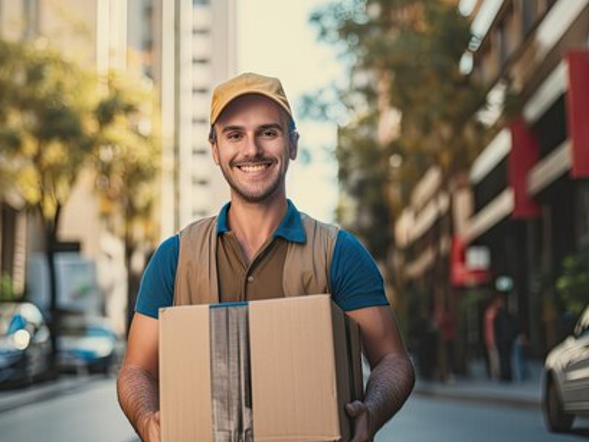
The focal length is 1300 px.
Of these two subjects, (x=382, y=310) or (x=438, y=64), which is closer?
(x=382, y=310)

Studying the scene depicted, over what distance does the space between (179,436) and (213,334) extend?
0.23 meters

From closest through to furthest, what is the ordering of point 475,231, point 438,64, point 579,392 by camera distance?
point 579,392
point 438,64
point 475,231

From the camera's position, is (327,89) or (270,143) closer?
(270,143)

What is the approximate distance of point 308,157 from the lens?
36582 millimetres

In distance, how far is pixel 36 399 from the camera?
2323cm

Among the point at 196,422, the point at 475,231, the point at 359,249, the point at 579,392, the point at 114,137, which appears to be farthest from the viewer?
the point at 475,231

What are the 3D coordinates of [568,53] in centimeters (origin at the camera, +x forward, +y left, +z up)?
(2662, -556, 340)

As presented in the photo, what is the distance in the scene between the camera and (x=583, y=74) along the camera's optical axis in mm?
26523

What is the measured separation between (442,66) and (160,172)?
1534 cm

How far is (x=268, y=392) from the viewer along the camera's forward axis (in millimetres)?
2696

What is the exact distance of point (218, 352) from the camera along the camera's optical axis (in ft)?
8.99

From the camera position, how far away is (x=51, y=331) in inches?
1224

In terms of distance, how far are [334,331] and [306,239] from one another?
1.42ft

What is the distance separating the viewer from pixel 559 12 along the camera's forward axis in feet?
98.1

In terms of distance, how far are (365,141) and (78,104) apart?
8236 mm

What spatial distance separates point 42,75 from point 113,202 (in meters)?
12.7

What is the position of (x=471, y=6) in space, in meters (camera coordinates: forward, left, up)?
(43.63, -5.92, 7.17)

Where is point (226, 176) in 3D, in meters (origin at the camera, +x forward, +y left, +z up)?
(3.20, 0.17, 0.11)

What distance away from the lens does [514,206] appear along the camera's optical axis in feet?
115

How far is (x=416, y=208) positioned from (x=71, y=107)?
38268 millimetres

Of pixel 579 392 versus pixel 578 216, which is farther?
pixel 578 216

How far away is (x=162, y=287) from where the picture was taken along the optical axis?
3.18 meters
